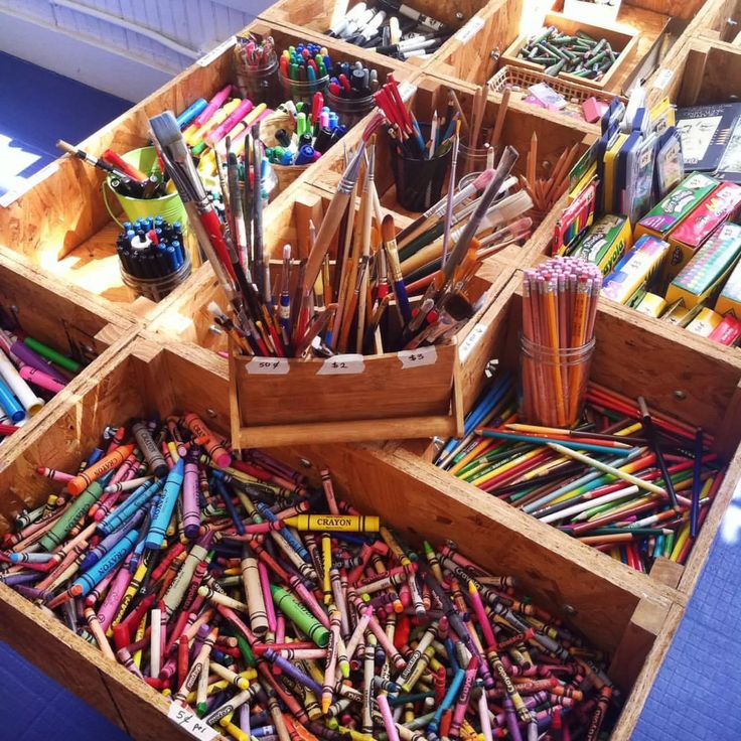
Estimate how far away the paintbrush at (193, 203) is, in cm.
94.0
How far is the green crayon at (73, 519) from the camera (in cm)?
117.4
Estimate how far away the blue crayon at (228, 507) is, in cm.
122.1
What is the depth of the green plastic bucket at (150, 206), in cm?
152.8
